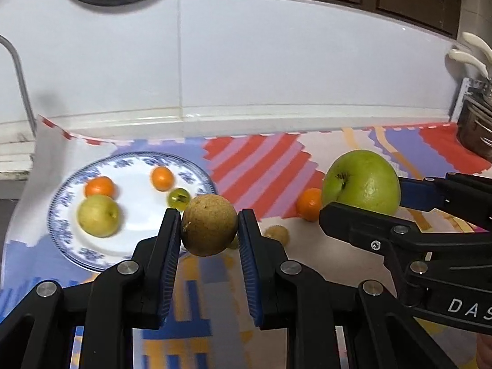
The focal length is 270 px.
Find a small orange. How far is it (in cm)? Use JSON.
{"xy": [309, 199], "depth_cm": 31.1}
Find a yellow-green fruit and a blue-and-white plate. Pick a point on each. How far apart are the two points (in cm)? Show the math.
Yellow-green fruit: pixel (210, 215), depth ≈ 11.2 cm
Blue-and-white plate: pixel (144, 205), depth ≈ 34.2 cm
Difference across the image ≈ 9.7 cm
Depth difference = 34.2 − 11.2 = 23.0 cm
Total distance = √(difference across the image² + depth difference²) = √(9.7² + 23.0²) = 25.0 cm
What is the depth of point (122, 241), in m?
0.288
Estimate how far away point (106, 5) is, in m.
0.345
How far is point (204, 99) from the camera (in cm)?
45.8
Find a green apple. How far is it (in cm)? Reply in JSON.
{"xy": [361, 179], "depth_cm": 13.0}
